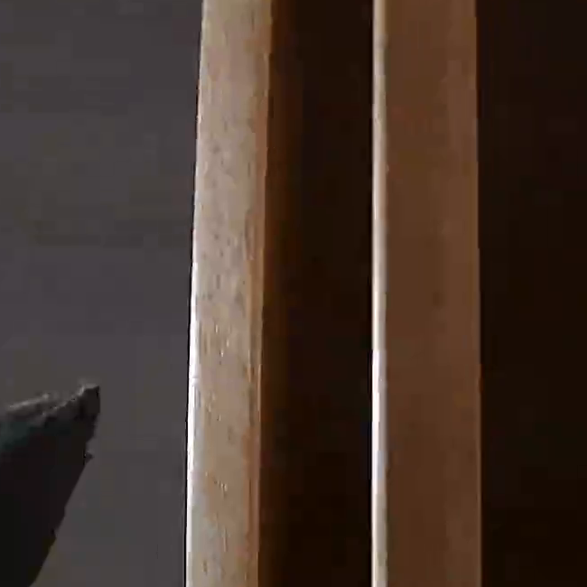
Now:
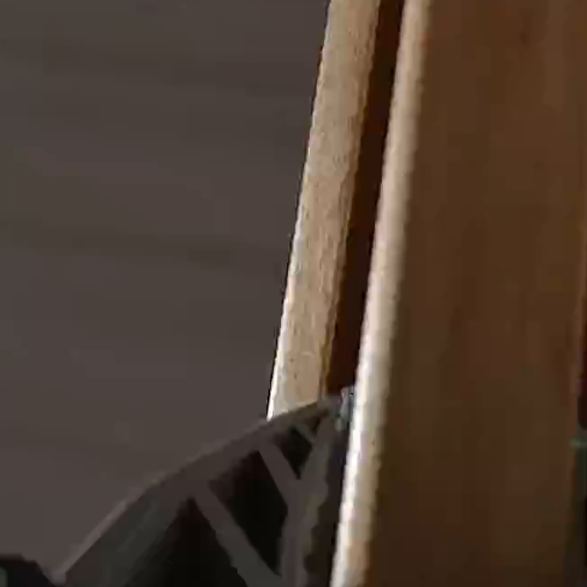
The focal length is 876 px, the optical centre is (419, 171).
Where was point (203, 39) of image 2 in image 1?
[107, 2]
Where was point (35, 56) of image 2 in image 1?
out of view
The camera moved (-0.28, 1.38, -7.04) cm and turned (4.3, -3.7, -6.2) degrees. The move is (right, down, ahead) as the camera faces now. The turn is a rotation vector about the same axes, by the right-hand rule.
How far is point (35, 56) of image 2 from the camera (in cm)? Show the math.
Same point in image 1: out of view, so can't triangulate
Estimated depth ≈ 115.6 cm
